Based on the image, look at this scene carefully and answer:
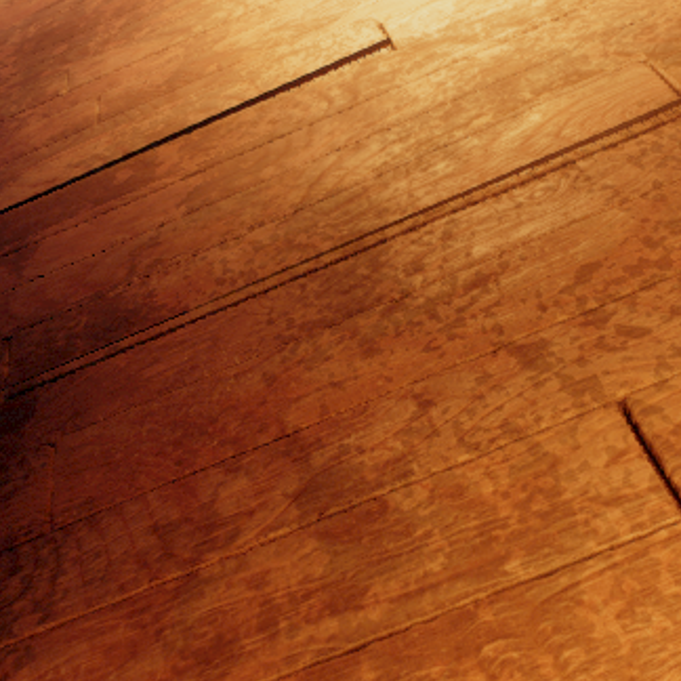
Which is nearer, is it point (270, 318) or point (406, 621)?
point (406, 621)

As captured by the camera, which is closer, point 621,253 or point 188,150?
point 621,253

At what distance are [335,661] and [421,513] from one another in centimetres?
28

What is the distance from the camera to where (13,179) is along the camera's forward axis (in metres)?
2.80

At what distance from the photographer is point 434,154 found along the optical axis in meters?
1.89

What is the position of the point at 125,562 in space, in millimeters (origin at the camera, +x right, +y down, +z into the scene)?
(-420, 444, 1368)

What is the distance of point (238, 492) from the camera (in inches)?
54.2

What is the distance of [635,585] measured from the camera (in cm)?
97

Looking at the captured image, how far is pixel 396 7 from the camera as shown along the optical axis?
267 cm

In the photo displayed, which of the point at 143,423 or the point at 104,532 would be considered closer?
the point at 104,532

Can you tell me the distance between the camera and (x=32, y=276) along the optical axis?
2266 millimetres

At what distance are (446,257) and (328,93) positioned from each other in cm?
105

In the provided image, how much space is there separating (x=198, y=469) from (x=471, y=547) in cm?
63

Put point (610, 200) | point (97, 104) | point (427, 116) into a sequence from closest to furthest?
point (610, 200) < point (427, 116) < point (97, 104)

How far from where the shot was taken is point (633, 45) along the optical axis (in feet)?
6.32

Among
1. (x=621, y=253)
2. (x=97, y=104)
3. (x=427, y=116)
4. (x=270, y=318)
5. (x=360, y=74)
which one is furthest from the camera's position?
(x=97, y=104)

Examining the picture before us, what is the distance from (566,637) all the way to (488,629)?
0.12m

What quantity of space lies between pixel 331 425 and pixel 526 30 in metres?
1.57

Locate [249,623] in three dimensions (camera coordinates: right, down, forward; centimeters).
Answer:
(-15, 50, 118)

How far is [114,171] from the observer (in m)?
2.57

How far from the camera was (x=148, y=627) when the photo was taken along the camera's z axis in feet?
4.10

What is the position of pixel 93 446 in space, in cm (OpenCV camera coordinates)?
(-57, 25, 163)

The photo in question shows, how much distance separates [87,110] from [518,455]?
2608mm
